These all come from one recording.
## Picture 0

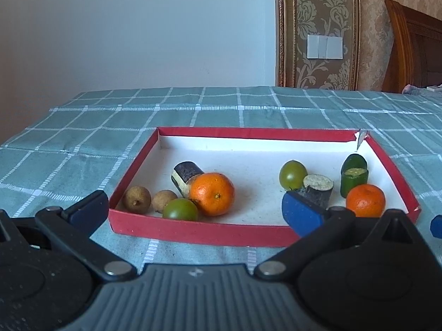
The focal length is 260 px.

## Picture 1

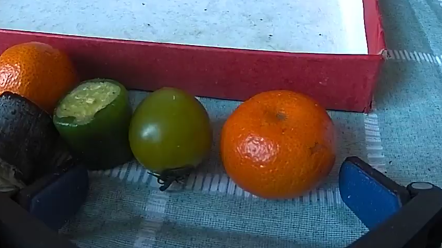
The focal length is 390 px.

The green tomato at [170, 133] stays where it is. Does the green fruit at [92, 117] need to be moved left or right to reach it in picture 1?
Right.
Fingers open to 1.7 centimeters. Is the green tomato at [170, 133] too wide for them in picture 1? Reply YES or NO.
YES.
